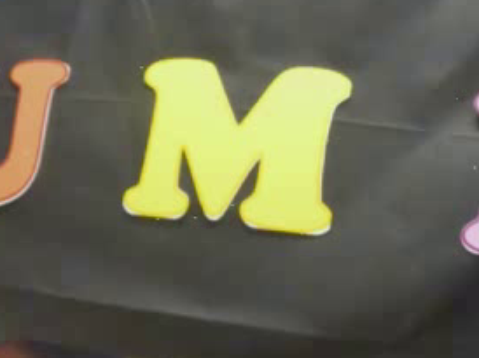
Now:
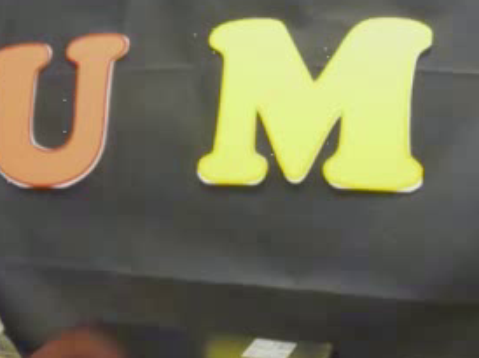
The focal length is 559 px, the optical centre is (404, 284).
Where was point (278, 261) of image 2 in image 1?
[193, 291]
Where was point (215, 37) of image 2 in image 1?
[150, 73]
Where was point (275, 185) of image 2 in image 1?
[194, 221]
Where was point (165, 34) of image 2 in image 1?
[104, 65]
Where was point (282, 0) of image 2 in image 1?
[216, 42]
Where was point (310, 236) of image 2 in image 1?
[224, 270]
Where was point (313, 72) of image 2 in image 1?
[238, 115]
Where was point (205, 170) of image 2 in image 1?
[130, 201]
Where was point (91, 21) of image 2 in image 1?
[36, 46]
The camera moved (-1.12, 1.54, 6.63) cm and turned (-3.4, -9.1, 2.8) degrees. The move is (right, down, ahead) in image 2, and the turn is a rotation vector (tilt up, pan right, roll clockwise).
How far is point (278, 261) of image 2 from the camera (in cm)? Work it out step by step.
Match in image 1: (193, 291)
Lens distortion: too large to triangulate
Depth by eye: about 83.2 cm
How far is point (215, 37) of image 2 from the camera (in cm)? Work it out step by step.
Match in image 1: (150, 73)
Lens distortion: too large to triangulate
Depth by eye: about 76.7 cm
